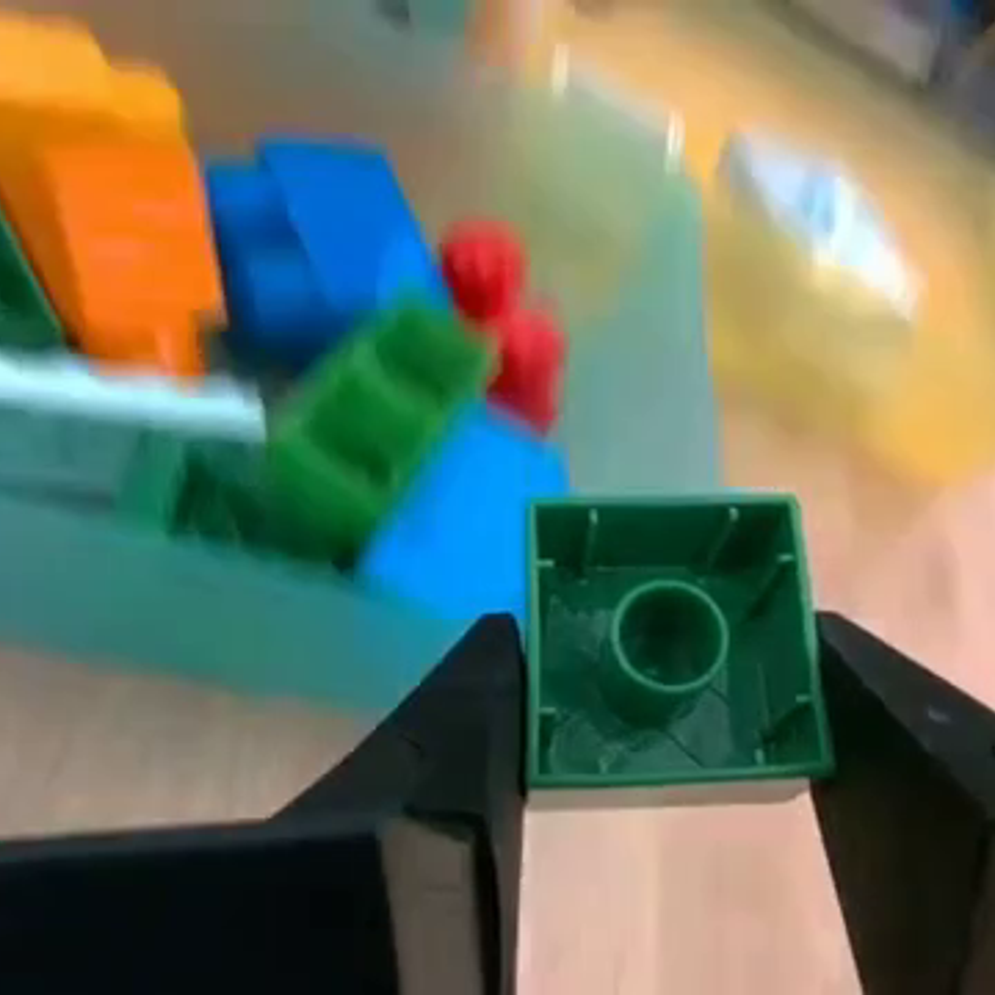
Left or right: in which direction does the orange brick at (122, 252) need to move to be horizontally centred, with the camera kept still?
right
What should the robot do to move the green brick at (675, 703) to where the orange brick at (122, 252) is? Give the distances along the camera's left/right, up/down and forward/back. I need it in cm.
11.0cm left, 7.7cm up and 9.4cm forward
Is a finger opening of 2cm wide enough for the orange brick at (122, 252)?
no
